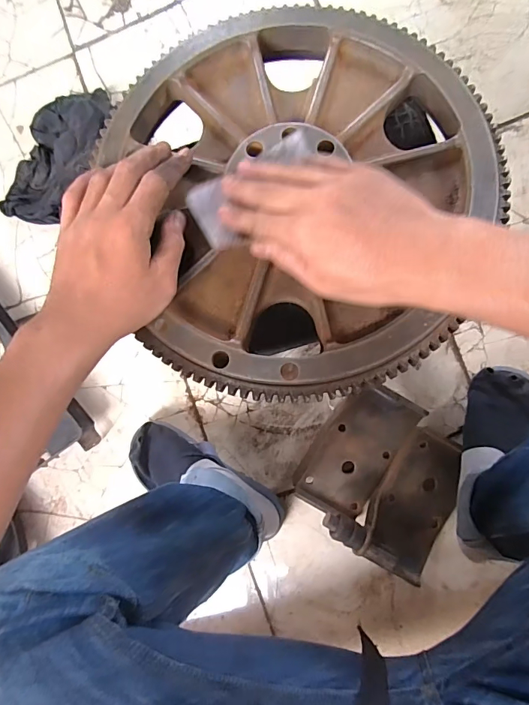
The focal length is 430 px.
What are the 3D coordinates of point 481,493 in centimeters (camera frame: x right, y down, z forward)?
(24.3, 15.9, 47.0)

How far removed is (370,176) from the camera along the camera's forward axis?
262mm

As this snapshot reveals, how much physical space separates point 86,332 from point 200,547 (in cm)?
23.9

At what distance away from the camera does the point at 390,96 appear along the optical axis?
0.327 m

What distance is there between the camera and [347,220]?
9.70 inches

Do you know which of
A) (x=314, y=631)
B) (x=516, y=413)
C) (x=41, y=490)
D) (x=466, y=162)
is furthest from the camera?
(x=41, y=490)

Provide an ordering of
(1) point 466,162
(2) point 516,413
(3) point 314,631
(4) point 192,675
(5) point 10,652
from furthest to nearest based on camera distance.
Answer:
(3) point 314,631 → (2) point 516,413 → (1) point 466,162 → (4) point 192,675 → (5) point 10,652

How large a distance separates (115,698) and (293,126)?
1.281ft

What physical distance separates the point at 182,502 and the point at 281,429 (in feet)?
0.778

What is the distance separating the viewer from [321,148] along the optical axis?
1.059ft

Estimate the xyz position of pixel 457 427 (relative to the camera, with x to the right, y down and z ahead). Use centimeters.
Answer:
(28.5, 11.1, 62.1)

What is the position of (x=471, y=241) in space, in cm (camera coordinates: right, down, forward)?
(11.3, -6.1, 23.0)

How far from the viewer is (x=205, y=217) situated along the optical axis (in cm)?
32.2

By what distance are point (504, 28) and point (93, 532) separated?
850 millimetres

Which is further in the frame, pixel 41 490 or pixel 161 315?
pixel 41 490

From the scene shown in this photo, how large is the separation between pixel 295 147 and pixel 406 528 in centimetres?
52.9

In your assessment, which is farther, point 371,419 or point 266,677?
point 371,419

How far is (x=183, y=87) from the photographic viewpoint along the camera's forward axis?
13.62 inches

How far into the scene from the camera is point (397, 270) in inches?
9.67

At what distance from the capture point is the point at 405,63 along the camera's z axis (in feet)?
1.066

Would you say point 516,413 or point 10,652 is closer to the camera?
point 10,652

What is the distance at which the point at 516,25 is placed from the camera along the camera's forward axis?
0.627 meters

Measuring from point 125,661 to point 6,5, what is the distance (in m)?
0.987
